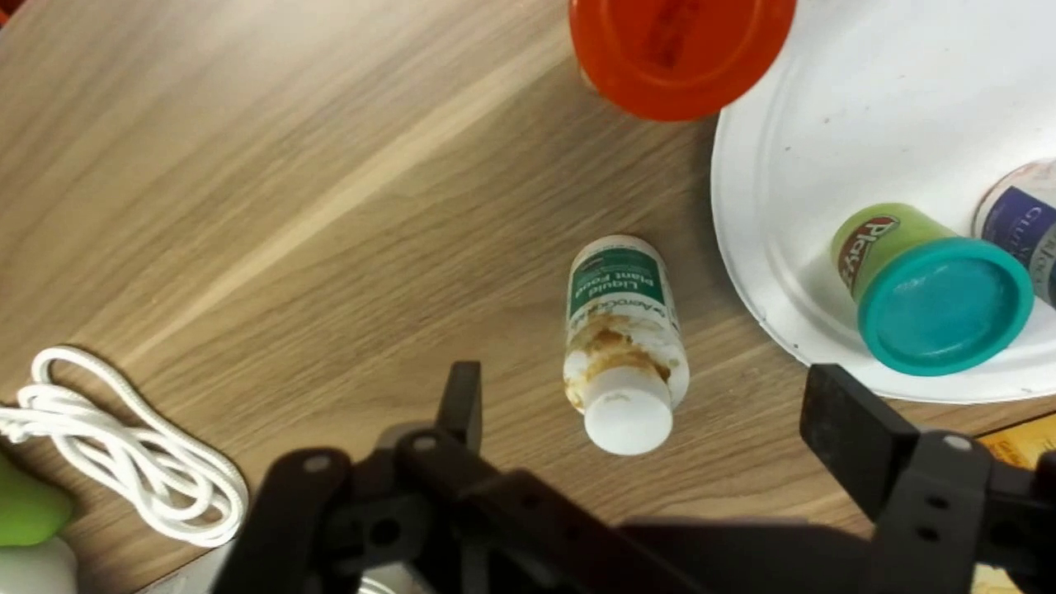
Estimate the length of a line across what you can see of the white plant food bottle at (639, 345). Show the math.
Real span ≈ 3.7 cm
Edges: (566, 345), (682, 345)
Span in pixels = 682 − 566 = 116 px
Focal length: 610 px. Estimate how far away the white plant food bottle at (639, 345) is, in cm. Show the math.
Depth = focal length × real span ÷ span in pixels = 610 × 3.7 ÷ 116 = 19.5 cm
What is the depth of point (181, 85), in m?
0.240
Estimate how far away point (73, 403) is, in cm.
32.0
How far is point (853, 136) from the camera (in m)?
0.226
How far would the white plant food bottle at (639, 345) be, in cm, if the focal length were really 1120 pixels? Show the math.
Depth = focal length × real span ÷ span in pixels = 1120 × 3.7 ÷ 116 = 35.7 cm
